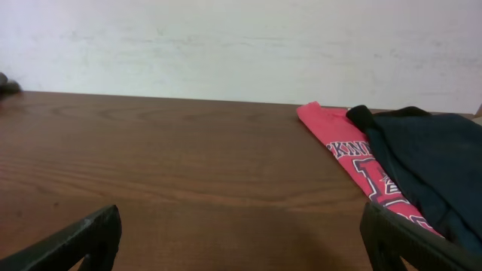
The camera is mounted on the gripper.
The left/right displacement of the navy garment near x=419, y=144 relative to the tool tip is 30.6 cm to the right.
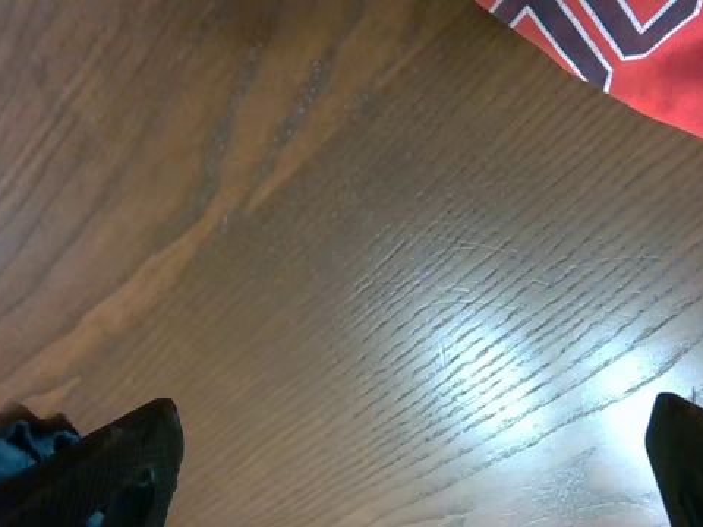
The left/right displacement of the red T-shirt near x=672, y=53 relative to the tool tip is 8.6 cm to the right.
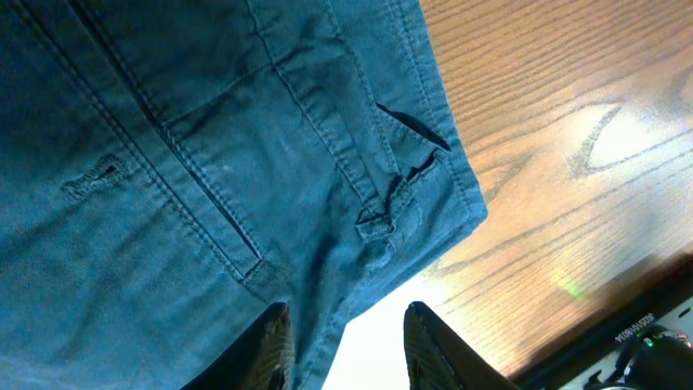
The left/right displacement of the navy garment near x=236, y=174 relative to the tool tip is 5.7 cm to the left.
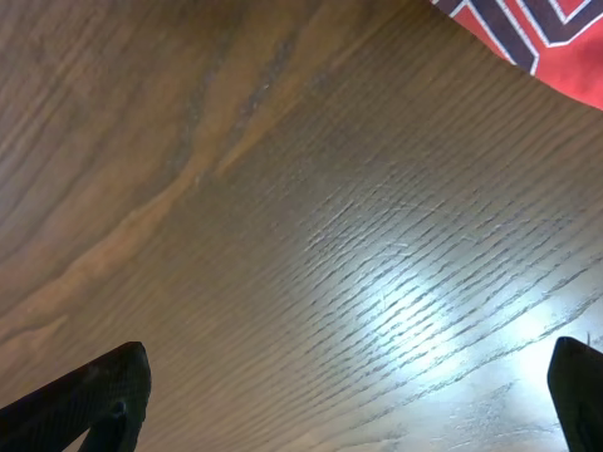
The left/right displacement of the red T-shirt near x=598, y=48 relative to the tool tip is 9.5 cm to the right.
